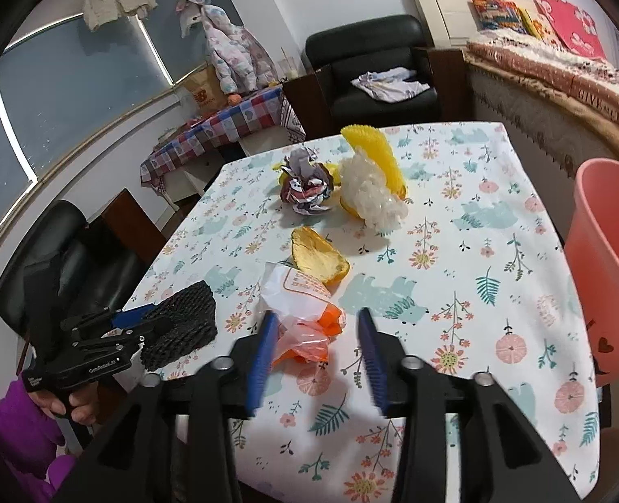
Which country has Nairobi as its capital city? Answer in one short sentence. Nairobi is the capital of Kenya.
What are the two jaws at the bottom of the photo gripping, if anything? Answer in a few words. Nothing, they are open
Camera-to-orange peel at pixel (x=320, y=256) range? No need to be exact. ~21 cm
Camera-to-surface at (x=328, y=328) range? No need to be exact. ~15 cm
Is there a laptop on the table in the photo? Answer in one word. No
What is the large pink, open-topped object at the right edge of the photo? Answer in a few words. A pink bucket
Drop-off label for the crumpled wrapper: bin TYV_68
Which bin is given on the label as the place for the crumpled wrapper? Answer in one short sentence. The crumpled wrapper should go in bin TYV_68.
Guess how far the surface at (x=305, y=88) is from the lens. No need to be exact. ~103 cm
